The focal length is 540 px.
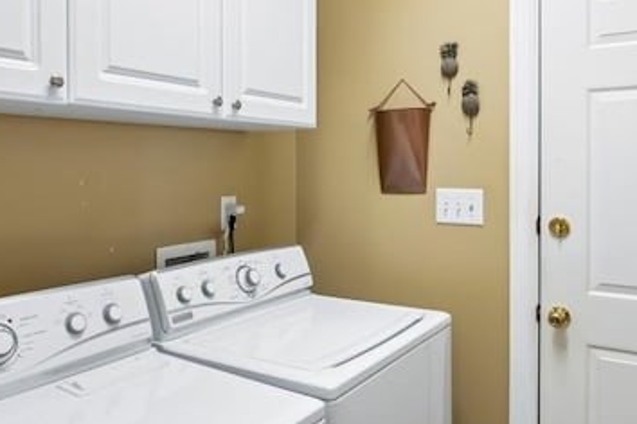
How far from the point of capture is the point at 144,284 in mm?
1519

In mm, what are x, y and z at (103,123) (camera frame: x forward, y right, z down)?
(1637, -653, -273)

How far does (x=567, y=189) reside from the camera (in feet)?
5.96

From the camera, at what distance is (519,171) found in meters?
1.87

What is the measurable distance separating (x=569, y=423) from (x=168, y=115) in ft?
5.39

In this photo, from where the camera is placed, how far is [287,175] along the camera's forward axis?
2372mm

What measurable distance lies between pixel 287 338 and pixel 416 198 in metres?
0.84

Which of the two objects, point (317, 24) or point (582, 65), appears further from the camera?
point (317, 24)

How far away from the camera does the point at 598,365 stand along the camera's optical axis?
5.97 feet

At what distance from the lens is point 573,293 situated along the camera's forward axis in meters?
1.84

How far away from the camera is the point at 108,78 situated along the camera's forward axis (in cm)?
126

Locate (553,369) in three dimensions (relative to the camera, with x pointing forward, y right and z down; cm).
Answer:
(189, 81, 53)

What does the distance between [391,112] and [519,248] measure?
71 centimetres

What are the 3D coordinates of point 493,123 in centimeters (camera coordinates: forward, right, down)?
(192, 63, -32)

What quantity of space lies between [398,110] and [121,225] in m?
1.11

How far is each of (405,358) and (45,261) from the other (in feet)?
3.38

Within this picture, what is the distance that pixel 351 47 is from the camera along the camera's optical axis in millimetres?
2227

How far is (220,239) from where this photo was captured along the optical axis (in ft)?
6.85

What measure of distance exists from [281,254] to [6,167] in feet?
2.99

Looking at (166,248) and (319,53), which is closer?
(166,248)
